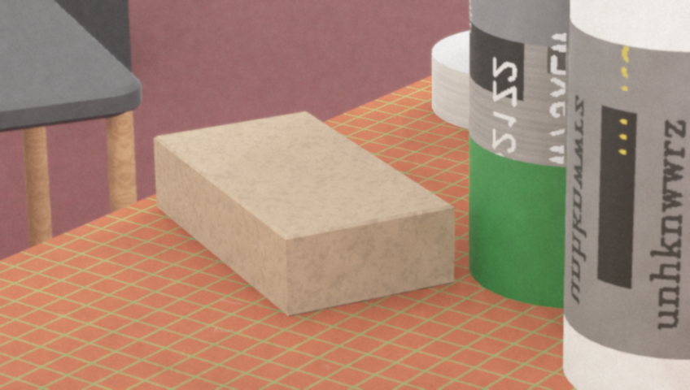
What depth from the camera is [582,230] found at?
556 millimetres

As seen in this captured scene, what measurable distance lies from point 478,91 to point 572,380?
8.8 cm

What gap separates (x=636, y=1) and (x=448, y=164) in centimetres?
20.8

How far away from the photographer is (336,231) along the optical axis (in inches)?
24.13

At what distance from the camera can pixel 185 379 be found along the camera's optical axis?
0.58m

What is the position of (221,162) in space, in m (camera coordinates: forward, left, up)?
(0.662, 0.035, 0.009)

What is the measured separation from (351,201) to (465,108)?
13.5cm

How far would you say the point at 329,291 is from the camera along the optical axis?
61.8 cm

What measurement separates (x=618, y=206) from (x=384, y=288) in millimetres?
100

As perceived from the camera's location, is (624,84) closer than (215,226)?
Yes

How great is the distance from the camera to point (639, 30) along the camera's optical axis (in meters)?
0.53

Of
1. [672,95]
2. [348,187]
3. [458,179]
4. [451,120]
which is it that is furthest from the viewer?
[451,120]

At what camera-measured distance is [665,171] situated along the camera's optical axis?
53.5cm

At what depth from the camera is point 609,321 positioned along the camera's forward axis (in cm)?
55.5

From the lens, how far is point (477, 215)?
2.066ft

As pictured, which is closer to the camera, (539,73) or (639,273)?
(639,273)

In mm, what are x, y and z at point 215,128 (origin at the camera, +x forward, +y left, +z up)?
(690, 38, 20)
